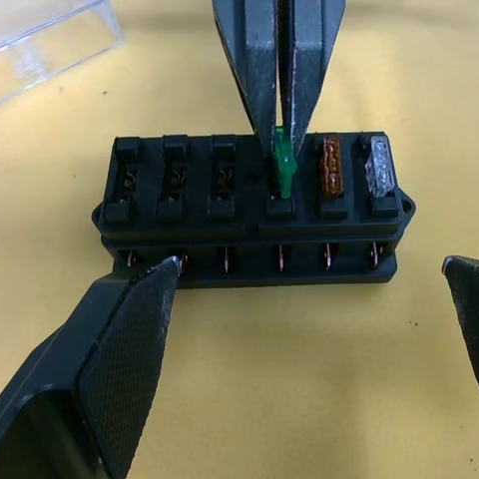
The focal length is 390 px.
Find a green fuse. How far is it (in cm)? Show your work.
Location: (285, 159)
Endpoints: (281, 126), (290, 196)
Size in pixels = sqrt((290 - 281)**2 + (196 - 126)**2) = 71 px
True size ~ 2.0 cm
Distance = focal length * true size / size in pixels = 390 * 2.0 / 71 = 11.0 cm
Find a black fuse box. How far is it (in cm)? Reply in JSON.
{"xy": [197, 199], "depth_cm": 11.6}
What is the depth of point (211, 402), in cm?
11.8
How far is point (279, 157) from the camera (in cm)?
10.9
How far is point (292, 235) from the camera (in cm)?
11.4
